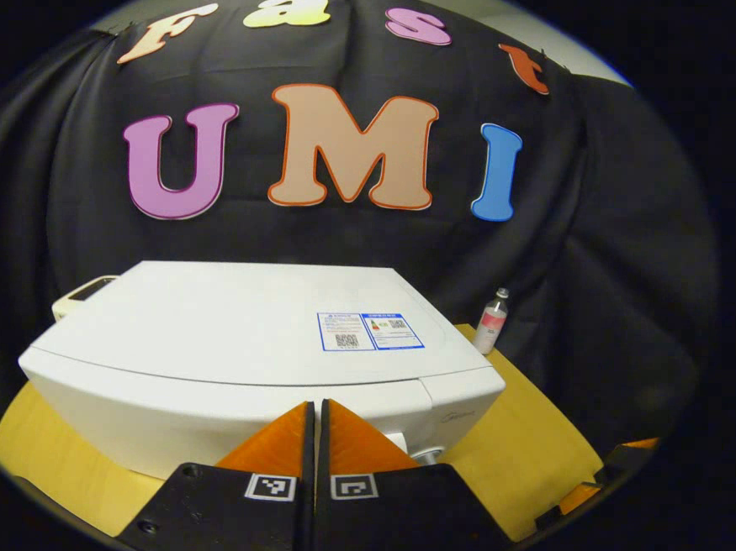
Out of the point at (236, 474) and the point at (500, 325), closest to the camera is the point at (236, 474).
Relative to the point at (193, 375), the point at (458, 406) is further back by 33 millimetres.
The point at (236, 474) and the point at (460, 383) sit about 158 millimetres from each other.
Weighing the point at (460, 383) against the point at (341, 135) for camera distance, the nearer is the point at (460, 383).
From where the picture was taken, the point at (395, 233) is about 597 millimetres away.
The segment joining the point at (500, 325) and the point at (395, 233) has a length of 330 millimetres.
